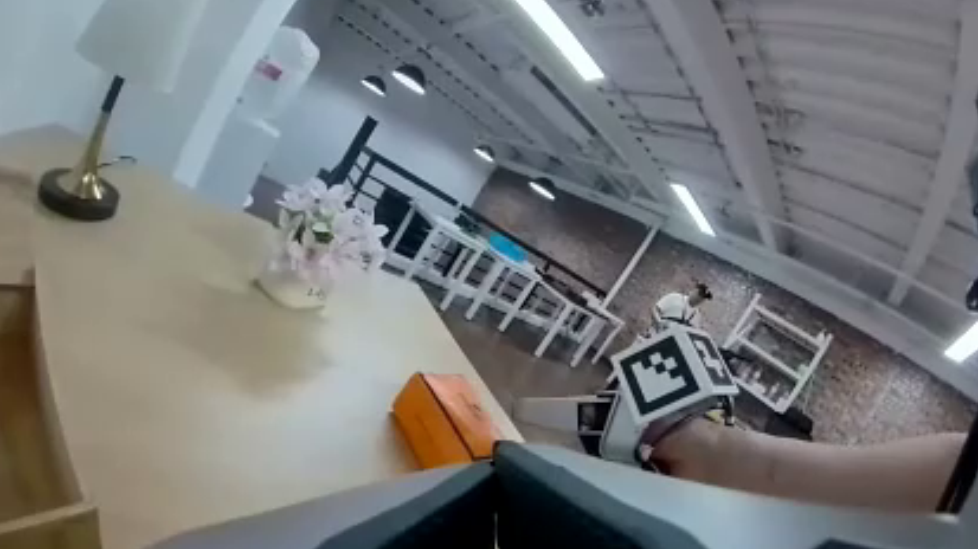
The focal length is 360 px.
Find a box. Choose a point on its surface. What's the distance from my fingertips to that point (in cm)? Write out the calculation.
Where the fingertips would meet: at (518, 437), depth ≈ 11.0 cm
Box: at (446, 424), depth ≈ 39.0 cm
Forward = object depth − fingertip depth = 39.0 − 11.0 = 28.0 cm
Right of the fingertips ≈ -6.3 cm
Down from the fingertips ≈ 12.1 cm
Total distance = √(forward² + right² + down²) = √(28.0² + (-6.3)² + 12.1²) = 31.1 cm
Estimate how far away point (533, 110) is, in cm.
464.5
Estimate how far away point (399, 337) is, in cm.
67.3
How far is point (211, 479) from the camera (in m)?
0.222
